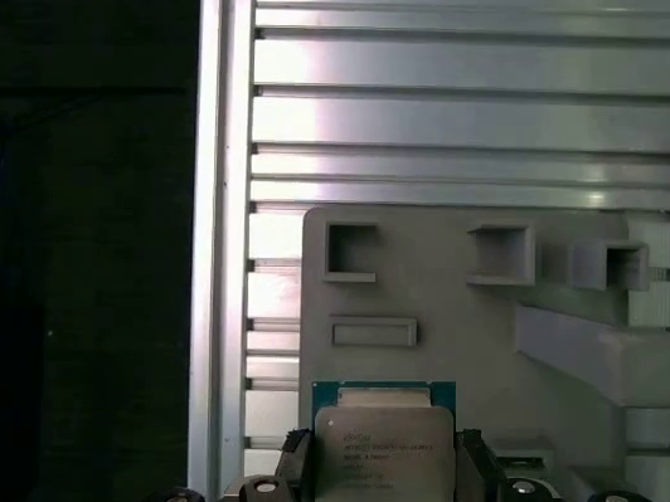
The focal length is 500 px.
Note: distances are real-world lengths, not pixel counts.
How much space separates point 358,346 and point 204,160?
0.16 metres

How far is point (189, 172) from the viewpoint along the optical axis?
1183 mm

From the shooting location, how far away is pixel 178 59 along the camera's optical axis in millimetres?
1185

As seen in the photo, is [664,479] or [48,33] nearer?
[664,479]

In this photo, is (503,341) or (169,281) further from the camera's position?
(169,281)

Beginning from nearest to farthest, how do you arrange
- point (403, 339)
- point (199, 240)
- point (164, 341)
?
point (403, 339), point (199, 240), point (164, 341)

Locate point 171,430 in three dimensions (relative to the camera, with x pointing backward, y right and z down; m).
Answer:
(-1.173, -0.380, 0.421)

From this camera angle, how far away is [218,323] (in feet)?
1.12

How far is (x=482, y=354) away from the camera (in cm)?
32.6

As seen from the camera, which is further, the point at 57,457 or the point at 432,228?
the point at 57,457

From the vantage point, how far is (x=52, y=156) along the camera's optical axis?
1.20m

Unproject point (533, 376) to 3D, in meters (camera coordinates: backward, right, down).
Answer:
(-0.325, 0.132, 0.084)

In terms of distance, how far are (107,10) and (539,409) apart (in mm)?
1300

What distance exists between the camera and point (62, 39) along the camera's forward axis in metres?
1.21

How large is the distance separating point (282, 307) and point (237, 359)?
0.05m

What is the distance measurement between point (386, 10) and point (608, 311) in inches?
9.99

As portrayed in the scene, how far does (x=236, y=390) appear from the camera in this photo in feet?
1.11

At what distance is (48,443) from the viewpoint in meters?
1.19

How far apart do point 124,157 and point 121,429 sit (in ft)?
2.10

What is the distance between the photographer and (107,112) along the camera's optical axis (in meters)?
1.19

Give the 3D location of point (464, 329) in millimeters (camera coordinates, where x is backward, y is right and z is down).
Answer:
(-327, 85, 52)

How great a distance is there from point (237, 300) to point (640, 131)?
29.7cm

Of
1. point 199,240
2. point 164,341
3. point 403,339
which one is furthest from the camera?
point 164,341
